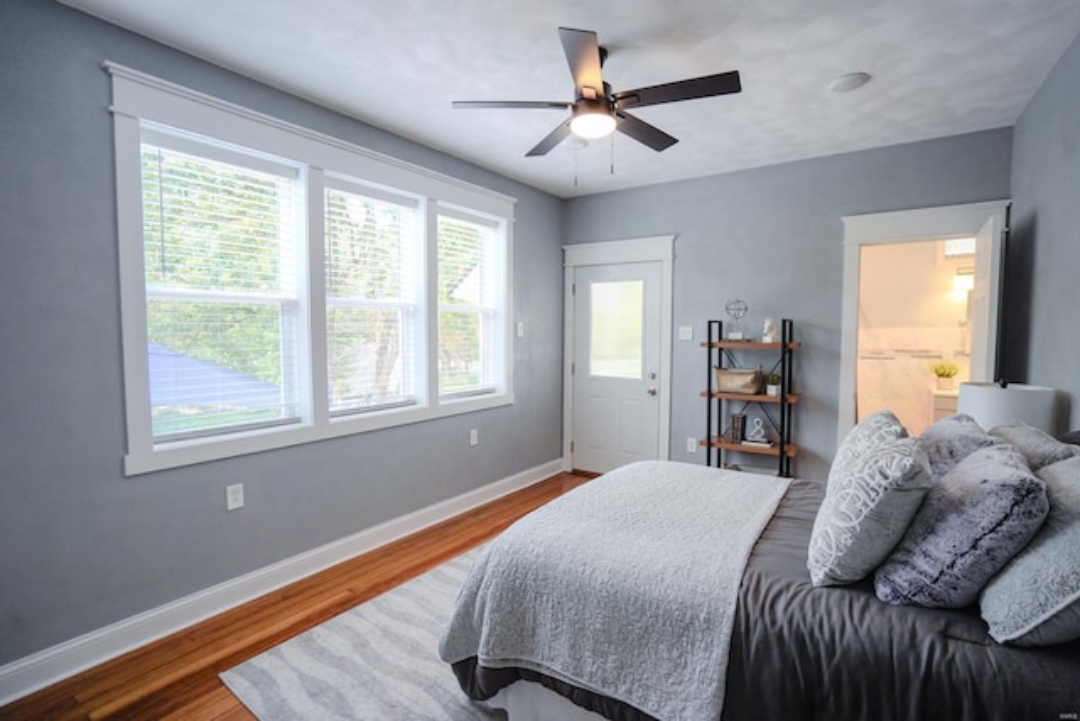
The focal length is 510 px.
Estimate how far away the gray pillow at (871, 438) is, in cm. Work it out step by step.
Endpoints: (828, 478), (905, 427)
Real span ≈ 31.6 cm
Span in pixels = √((905 − 828)² + (478 − 427)²) = 92 px
Distance from the camera = focal length × real span ÷ span in pixels = 510 × 31.6 ÷ 92 = 175.2 cm
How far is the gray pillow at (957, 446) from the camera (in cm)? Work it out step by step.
Endpoints: (933, 479), (996, 440)
Real span ≈ 25.5 cm
Span in pixels = √((996 − 933)² + (479 − 440)²) = 74 px
Distance from the camera = focal length × real span ÷ span in pixels = 510 × 25.5 ÷ 74 = 175.7 cm
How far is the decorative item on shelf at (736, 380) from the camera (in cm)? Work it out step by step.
Endpoints: (714, 380), (763, 381)
Real span ≈ 37.1 cm
Span in pixels = √((763 − 714)² + (381 − 380)²) = 49 px
Distance from the camera = focal length × real span ÷ span in pixels = 510 × 37.1 ÷ 49 = 386.1 cm
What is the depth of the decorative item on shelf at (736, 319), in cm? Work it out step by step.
Endpoints: (736, 298), (736, 340)
Real span ≈ 33.7 cm
Span in pixels = 340 − 298 = 42 px
Distance from the camera = focal length × real span ÷ span in pixels = 510 × 33.7 ÷ 42 = 409.2 cm
